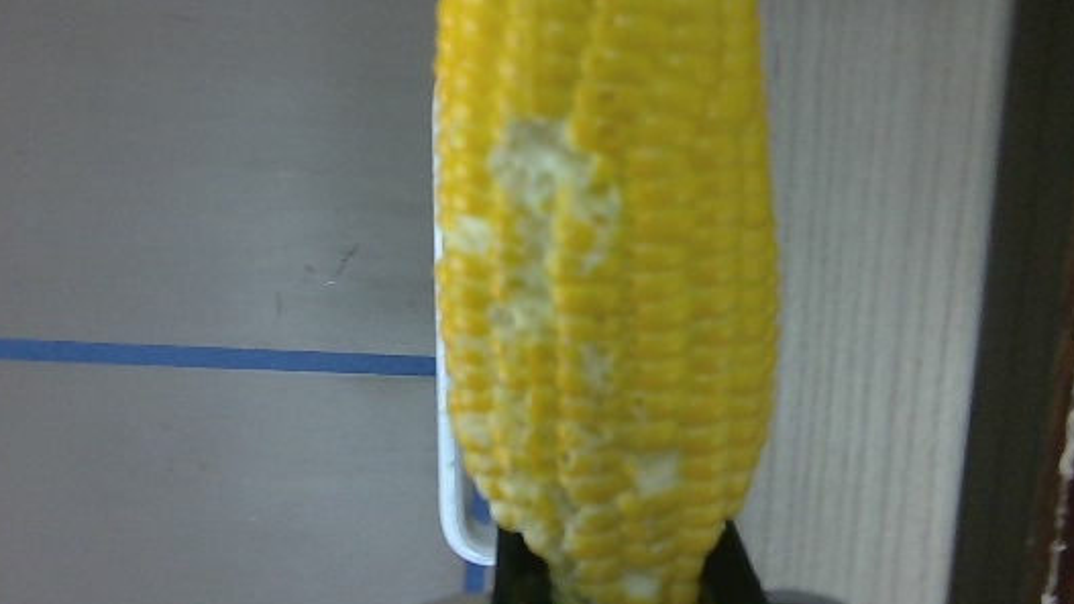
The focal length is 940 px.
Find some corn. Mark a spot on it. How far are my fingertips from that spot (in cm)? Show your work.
Where the fingertips would meet: pixel (610, 553), depth ~ 16.0 cm
Corn: pixel (606, 266), depth ~ 11.2 cm
Ahead = object depth - fingertip depth = 11.2 - 16.0 = -4.8 cm
Right of the fingertips ~ -0.4 cm
Down from the fingertips ~ -5.1 cm
Distance = sqrt(ahead**2 + right**2 + down**2) = sqrt((-4.8)**2 + (-0.4)**2 + (-5.1)**2) = 7.0 cm
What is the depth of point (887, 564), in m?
0.346
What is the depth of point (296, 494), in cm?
45.9
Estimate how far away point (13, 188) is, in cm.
42.1
